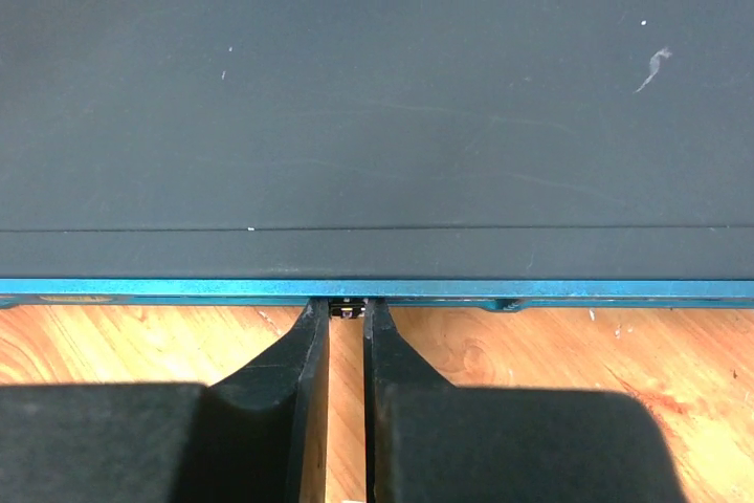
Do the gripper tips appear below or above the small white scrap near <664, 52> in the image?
below
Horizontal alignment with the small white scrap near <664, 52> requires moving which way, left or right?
right
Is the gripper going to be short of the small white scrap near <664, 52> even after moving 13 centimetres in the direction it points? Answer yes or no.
no
